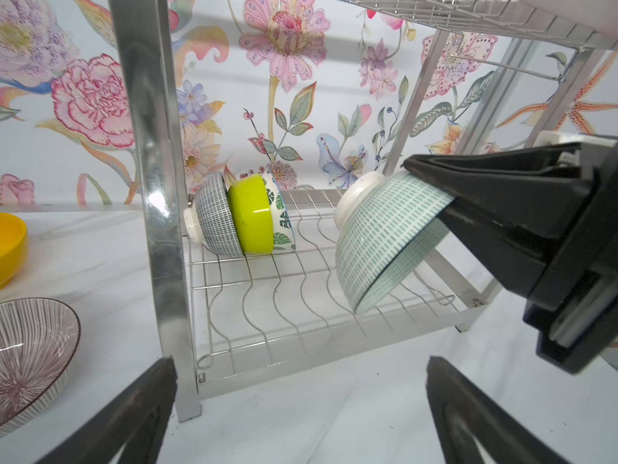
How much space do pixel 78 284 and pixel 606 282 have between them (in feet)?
1.550

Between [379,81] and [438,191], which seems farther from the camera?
[379,81]

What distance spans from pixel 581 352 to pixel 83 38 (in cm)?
57.9

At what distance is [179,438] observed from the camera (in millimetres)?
241

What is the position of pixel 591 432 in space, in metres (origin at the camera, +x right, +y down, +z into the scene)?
(0.337, 0.223, 0.325)

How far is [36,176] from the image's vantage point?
42.5cm

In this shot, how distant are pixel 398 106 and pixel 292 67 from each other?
0.817ft

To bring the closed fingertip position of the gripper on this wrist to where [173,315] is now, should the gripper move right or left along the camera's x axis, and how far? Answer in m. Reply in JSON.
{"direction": "left", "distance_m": 0.088}

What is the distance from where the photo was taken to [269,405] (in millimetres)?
276

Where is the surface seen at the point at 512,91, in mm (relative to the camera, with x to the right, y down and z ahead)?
(445, -286, 574)

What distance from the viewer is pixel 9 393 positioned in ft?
0.756

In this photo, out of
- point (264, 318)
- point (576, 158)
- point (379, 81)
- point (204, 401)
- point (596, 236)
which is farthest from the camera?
point (379, 81)

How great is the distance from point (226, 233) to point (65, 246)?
263mm

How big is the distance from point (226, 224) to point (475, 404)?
28.3 centimetres

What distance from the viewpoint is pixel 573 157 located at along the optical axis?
11.7cm

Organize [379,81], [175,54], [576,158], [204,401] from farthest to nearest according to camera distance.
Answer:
[379,81] → [175,54] → [204,401] → [576,158]

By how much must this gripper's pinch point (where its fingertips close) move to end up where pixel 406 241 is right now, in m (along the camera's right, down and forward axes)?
(0.051, -0.045, 0.033)

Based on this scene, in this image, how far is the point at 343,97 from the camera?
52.2 cm

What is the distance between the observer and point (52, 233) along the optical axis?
1.259 feet

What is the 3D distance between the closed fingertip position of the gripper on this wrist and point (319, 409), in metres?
0.227

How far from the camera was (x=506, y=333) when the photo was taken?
0.415m

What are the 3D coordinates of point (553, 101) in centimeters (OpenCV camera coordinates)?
(25.2, -12.6, 27.2)

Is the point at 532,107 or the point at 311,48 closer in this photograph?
the point at 311,48

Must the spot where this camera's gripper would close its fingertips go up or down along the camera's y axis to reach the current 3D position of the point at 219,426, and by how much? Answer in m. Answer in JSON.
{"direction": "down", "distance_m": 0.127}

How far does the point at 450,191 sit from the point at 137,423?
14.9 centimetres

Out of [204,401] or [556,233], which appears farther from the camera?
[204,401]

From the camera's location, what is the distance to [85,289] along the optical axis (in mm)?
329
